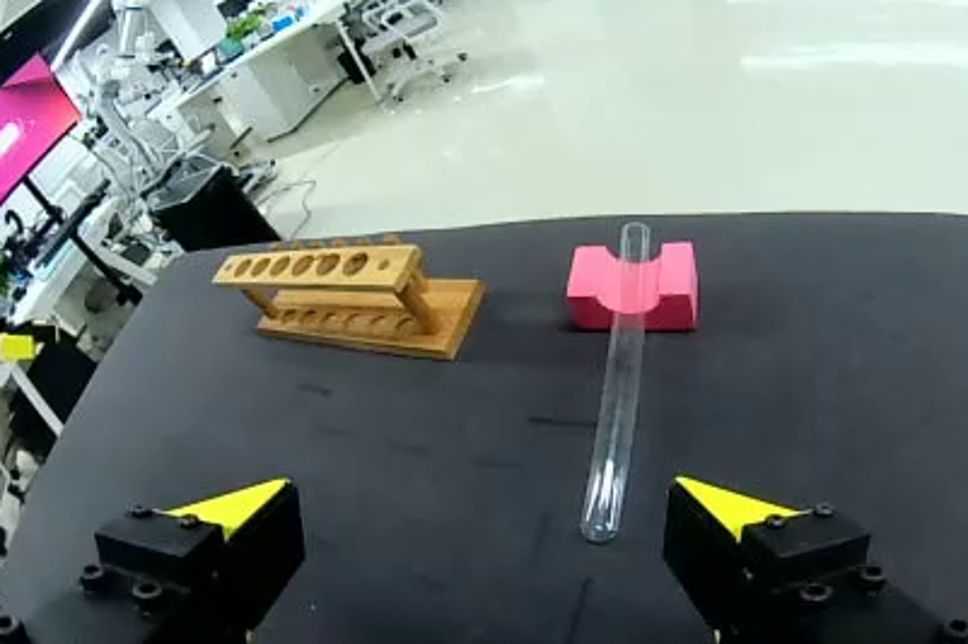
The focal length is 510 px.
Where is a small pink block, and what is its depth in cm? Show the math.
Pixel: (665, 295)
Opposite edges: (568, 285), (696, 285)
Span in the image = 696 - 568 = 128 px
Actual span ≈ 8.0 cm
Depth = focal length * actual span / span in the image = 510 * 8.0 / 128 = 31.9 cm
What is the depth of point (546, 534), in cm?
26.1
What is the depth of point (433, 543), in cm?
28.0
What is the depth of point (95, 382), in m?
0.61
